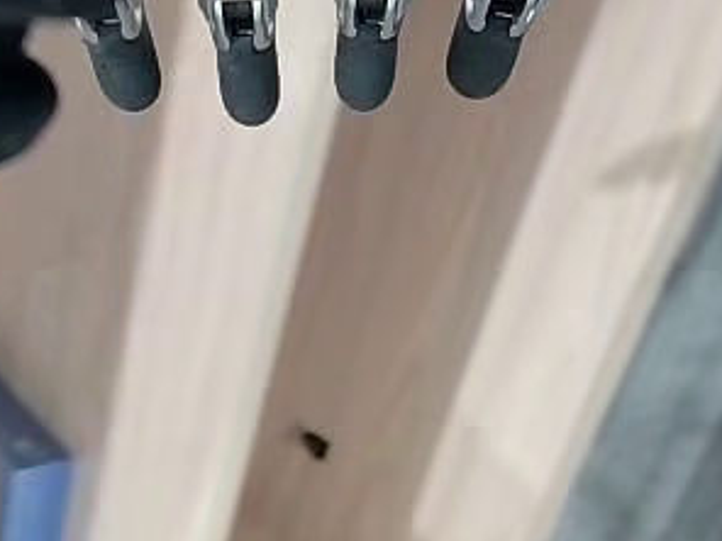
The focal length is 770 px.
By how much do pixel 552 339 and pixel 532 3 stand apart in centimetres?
54.0

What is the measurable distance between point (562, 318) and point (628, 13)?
0.235 meters

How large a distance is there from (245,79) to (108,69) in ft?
0.141

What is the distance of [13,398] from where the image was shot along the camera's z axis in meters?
0.472

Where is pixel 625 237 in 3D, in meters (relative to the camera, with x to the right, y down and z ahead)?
(0.194, -0.025, 0.627)

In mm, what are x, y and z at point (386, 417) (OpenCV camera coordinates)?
(22, 142, 756)

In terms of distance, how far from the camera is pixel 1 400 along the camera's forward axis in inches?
18.45

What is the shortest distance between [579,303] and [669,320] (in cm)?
7.9

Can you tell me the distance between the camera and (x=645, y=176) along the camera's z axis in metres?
0.617

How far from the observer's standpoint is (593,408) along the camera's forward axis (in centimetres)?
68.4

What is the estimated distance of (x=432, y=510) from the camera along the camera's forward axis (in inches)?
29.02

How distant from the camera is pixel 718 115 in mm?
610

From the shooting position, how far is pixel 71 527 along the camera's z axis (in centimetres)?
45.5

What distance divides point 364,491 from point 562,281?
11.34 inches

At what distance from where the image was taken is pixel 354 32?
16.7 cm

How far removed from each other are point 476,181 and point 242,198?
0.363 m

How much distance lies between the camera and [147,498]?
1.360 feet

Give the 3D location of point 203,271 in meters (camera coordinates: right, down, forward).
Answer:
(-0.079, 0.001, 0.377)
